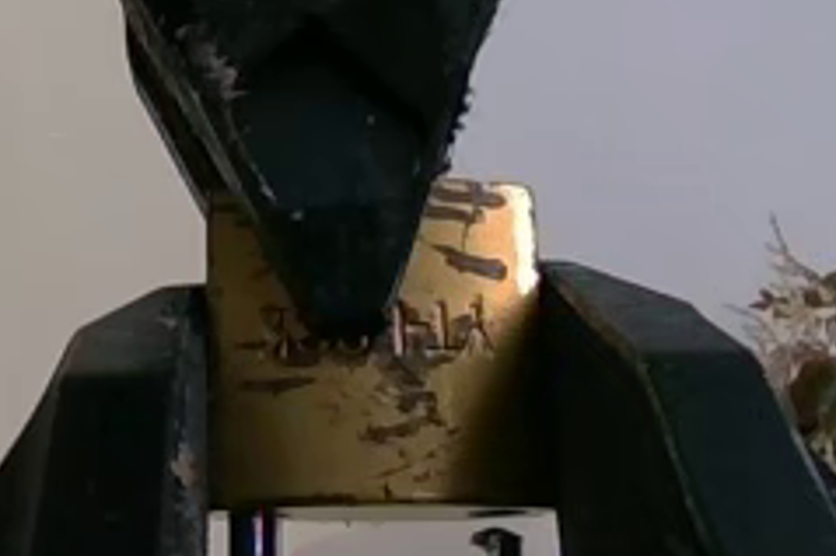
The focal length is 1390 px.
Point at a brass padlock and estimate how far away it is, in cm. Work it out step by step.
Pixel: (411, 414)
Opposite edges: (214, 358), (528, 342)
Size in pixels = sqrt((528 - 214)^2 + (358 - 342)^2) = 314 px
Real size ≈ 2.2 cm
Distance from the camera = focal length * real size / size in pixels = 1390 * 2.2 / 314 = 9.7 cm
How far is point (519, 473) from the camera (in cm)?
9.3
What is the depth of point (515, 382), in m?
0.10
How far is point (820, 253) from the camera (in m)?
0.65
